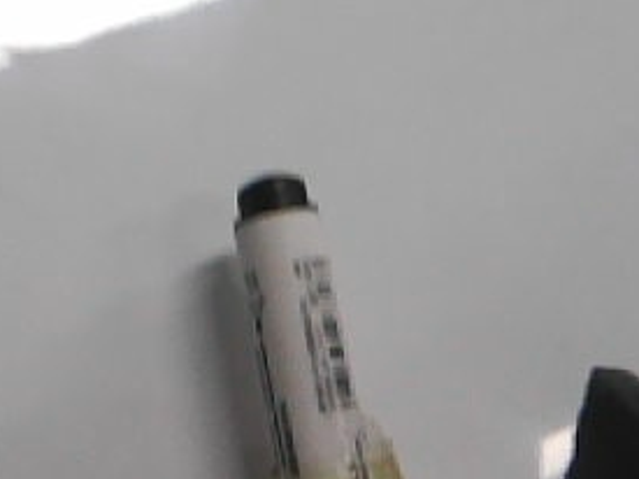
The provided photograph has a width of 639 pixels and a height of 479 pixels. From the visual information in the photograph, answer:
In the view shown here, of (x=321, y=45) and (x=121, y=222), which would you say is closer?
(x=121, y=222)

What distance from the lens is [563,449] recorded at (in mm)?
237

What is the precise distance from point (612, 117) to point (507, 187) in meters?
0.035

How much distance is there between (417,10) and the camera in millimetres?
249

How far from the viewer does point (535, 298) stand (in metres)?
0.243

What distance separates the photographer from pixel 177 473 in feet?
0.669

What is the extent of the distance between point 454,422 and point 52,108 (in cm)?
9.8

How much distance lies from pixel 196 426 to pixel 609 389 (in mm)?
110

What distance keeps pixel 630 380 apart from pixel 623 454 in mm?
13

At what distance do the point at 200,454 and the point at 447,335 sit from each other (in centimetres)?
5.6

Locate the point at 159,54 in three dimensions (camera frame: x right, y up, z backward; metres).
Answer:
(-0.031, 0.036, -0.221)

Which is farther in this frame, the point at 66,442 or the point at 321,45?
the point at 321,45

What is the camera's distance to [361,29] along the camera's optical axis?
24.2 centimetres

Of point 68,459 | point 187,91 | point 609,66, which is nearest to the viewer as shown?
point 68,459

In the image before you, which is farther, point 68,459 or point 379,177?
point 379,177

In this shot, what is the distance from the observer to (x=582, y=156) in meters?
0.257

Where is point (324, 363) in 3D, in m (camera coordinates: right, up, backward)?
(0.001, -0.021, -0.197)

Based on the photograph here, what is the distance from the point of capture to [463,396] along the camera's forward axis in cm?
23.0

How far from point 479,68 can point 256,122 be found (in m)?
0.056

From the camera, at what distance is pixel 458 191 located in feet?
0.793

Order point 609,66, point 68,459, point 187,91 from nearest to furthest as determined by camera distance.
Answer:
point 68,459
point 187,91
point 609,66

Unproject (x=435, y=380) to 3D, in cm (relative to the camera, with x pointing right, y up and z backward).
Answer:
(2.3, -2.7, -22.9)

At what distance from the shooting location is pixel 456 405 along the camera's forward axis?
22.9 cm
